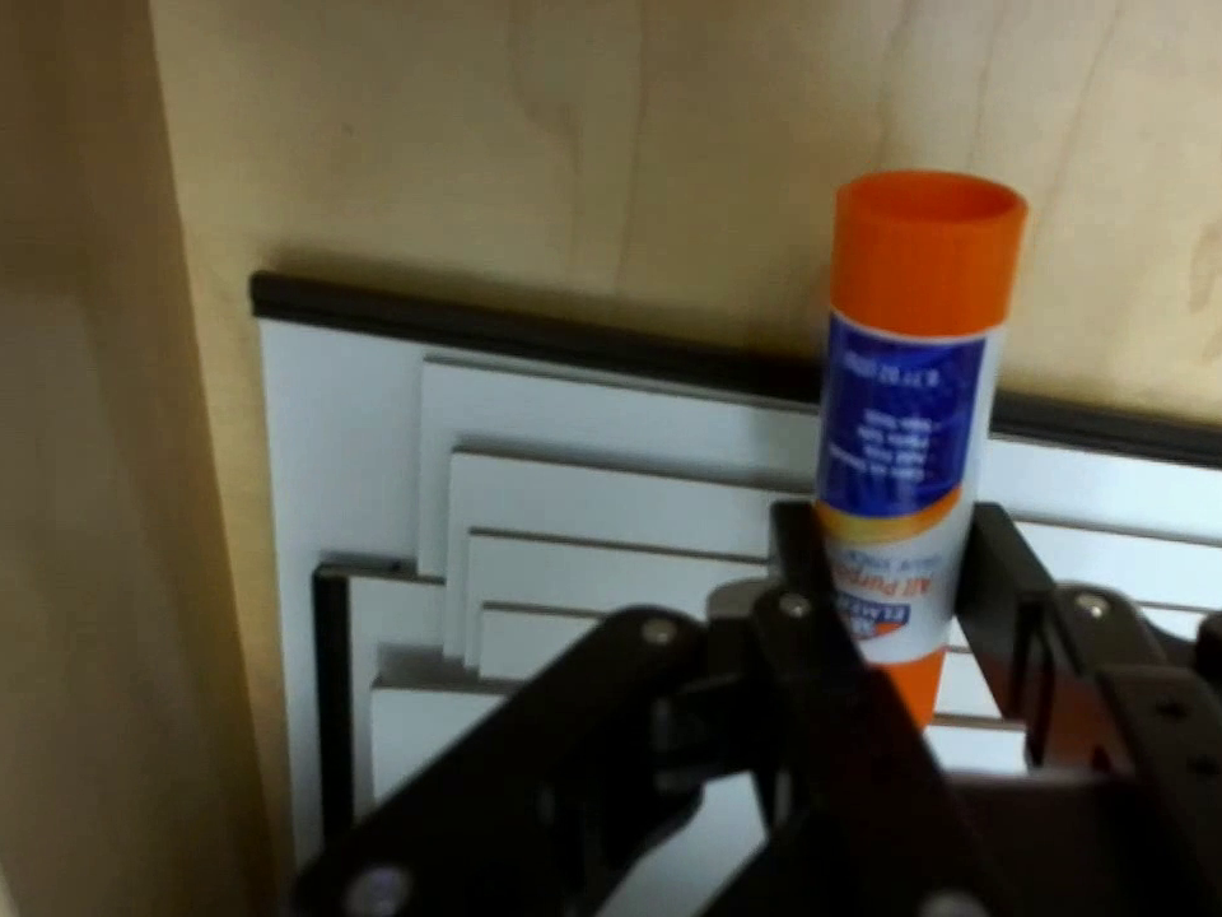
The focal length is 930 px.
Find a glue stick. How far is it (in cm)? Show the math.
Position in the image: (905, 408)
Opposite edges: (821, 429), (980, 458)
Apparent size = √((980 - 821)² + (458 - 429)²) = 162 px
Physical size ≈ 2.6 cm
Depth = focal length · physical size / apparent size = 930 · 2.6 / 162 = 14.9 cm
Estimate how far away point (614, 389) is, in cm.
18.2
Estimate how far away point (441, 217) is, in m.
0.174
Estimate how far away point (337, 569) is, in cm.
20.1
